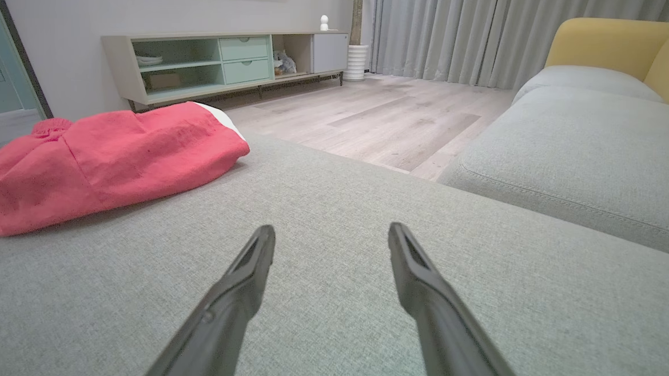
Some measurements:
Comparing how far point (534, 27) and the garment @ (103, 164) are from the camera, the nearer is the garment @ (103, 164).
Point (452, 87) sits 3.06 metres from the camera.
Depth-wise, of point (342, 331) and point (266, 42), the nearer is point (342, 331).
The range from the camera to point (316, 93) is 2.66 metres.
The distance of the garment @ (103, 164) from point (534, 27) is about 3.61 metres.
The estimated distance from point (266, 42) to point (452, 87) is 1.96 metres.
